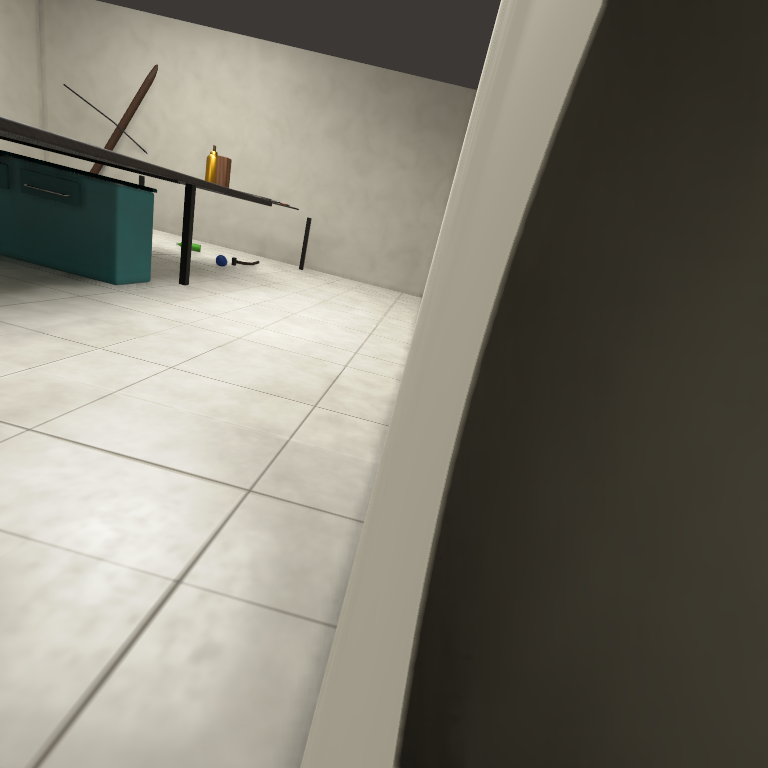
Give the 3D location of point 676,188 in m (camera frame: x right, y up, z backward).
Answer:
(0.139, 0.093, -0.192)

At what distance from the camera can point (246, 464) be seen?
3.710 feet

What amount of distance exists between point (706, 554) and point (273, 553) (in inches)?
33.98

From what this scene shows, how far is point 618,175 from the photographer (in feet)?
0.87

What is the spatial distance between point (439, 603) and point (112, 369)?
1509mm

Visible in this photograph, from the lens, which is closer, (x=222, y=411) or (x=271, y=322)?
(x=222, y=411)

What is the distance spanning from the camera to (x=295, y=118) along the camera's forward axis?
553.7 cm

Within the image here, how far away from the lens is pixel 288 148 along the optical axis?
5.66 meters

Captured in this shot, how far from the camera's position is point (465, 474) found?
48.0 centimetres

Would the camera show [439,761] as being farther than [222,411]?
No

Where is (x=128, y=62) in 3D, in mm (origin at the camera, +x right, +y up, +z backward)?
(-3507, 4412, -5565)

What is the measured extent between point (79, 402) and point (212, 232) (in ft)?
18.69

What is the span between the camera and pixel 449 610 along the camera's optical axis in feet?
1.29

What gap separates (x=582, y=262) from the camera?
0.29 m

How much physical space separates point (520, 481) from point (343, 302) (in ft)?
12.73

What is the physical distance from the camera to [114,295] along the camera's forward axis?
237.9 cm

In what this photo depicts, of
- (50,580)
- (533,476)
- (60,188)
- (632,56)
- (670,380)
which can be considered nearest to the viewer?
(670,380)

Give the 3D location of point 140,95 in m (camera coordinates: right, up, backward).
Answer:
(-3.382, 4.007, -5.632)

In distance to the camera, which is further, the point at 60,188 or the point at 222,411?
the point at 60,188

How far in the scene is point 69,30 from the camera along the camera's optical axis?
5.53 m

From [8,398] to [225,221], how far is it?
18.527ft

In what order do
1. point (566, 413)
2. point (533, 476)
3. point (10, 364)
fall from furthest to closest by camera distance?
1. point (10, 364)
2. point (533, 476)
3. point (566, 413)

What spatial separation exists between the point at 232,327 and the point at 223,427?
1203 mm
